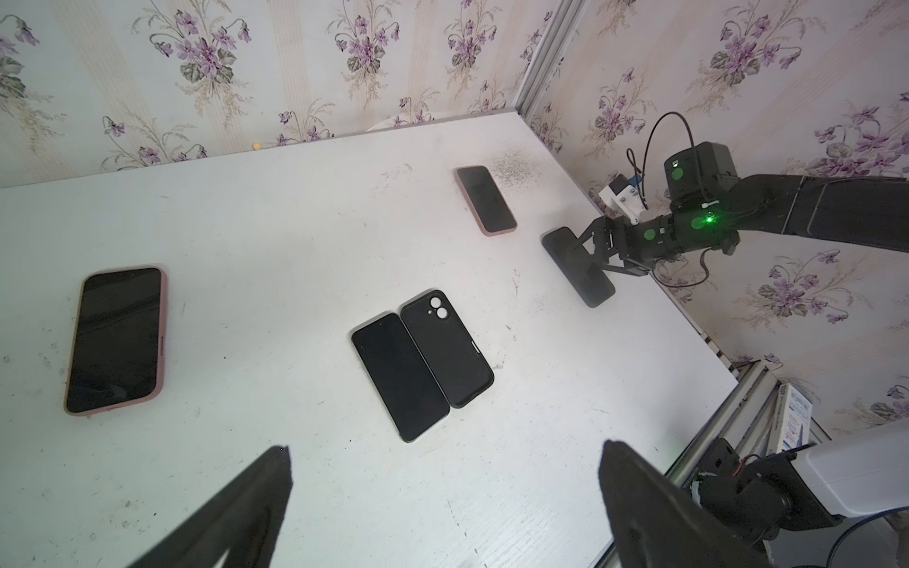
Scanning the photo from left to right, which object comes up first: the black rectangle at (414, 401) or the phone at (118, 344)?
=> the phone
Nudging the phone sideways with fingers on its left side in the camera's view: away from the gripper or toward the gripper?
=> toward the gripper
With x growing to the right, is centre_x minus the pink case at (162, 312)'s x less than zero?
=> no
